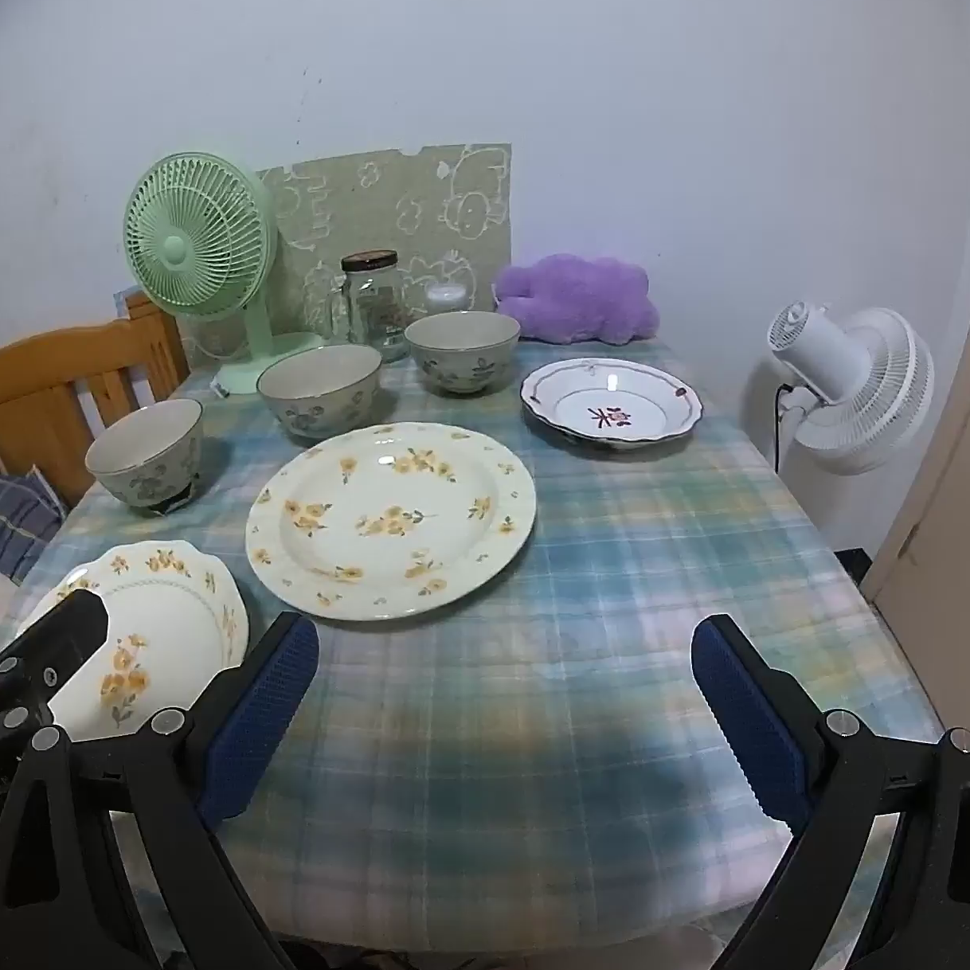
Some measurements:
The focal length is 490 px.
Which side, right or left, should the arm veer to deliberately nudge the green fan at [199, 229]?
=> left
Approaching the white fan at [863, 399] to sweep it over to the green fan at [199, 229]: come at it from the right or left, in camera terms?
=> right
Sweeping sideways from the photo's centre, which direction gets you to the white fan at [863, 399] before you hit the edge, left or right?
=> right
